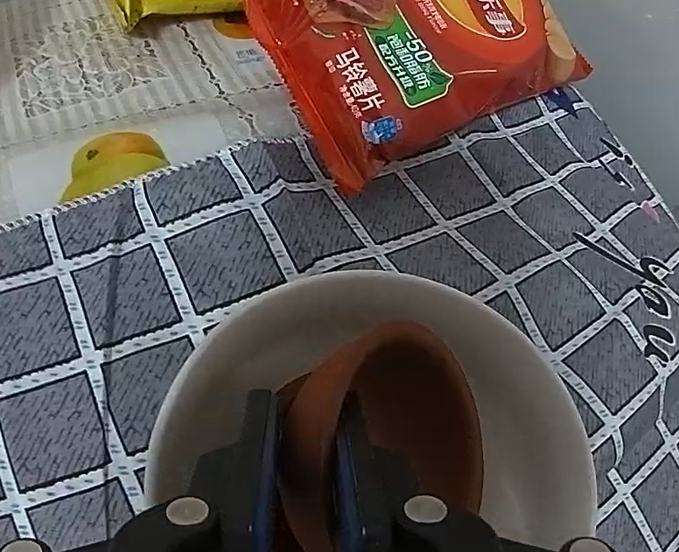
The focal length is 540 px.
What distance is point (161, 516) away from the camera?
0.072m

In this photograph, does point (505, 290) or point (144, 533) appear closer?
point (144, 533)

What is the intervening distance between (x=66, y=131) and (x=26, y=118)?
0.087 feet

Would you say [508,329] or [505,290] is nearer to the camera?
[508,329]

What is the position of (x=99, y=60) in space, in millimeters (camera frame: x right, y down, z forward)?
(-125, -114, 248)

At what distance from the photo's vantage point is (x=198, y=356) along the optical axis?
0.417 ft

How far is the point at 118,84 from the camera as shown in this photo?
24.3cm

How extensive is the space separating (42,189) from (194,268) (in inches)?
2.96

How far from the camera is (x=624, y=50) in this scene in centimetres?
39.8

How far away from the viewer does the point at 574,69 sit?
292 mm

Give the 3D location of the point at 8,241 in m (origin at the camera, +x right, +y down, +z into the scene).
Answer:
(-0.129, -0.014, 0.182)

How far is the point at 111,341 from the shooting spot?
0.583 ft

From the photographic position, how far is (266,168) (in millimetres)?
221

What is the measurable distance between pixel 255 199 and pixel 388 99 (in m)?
0.070

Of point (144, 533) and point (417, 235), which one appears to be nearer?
point (144, 533)

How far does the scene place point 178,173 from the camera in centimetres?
21.1

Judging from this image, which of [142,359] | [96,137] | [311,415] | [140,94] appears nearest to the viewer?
[311,415]

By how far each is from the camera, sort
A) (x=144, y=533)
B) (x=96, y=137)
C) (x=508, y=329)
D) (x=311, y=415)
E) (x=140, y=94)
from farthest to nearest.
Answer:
(x=140, y=94)
(x=96, y=137)
(x=508, y=329)
(x=311, y=415)
(x=144, y=533)

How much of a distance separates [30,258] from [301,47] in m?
0.145

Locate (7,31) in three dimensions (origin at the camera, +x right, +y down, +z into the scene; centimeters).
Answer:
(-19.2, -14.5, 24.8)

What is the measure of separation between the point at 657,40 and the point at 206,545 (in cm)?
47.6

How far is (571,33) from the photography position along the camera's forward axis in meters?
0.436

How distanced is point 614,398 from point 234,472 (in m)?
0.175
